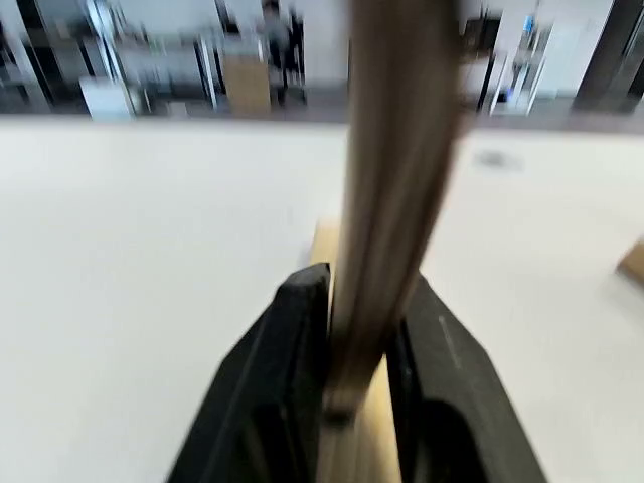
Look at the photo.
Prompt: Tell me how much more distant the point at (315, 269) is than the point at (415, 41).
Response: 43 millimeters

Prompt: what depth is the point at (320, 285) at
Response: 75 millimeters

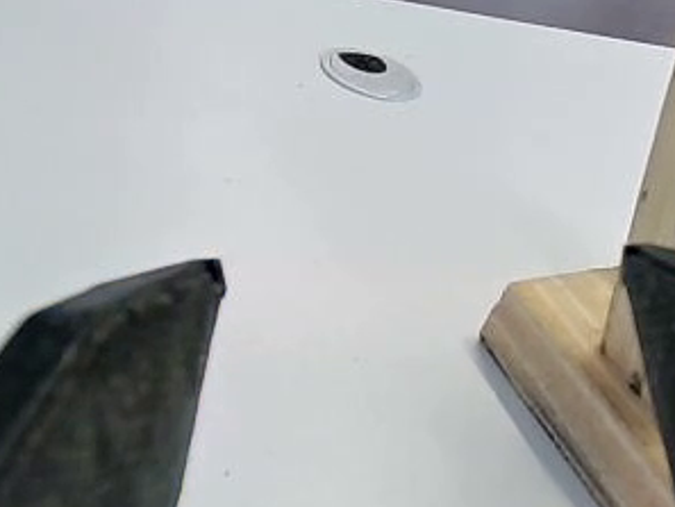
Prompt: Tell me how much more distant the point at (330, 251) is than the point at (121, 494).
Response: 203 millimeters

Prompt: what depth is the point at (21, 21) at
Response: 352 millimeters

